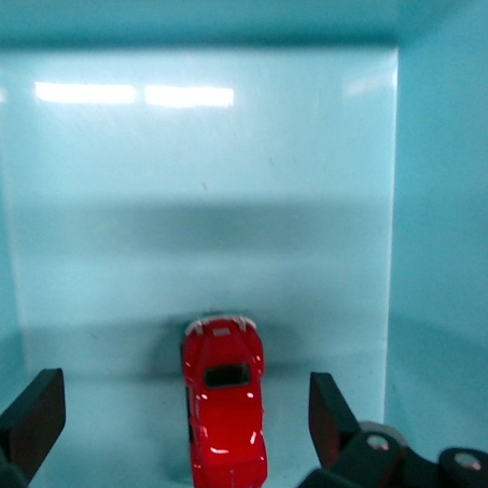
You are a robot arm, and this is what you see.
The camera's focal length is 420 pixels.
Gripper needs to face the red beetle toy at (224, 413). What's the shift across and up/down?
Right: 0.015 metres, down: 0.040 metres
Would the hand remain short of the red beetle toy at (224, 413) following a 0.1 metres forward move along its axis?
No
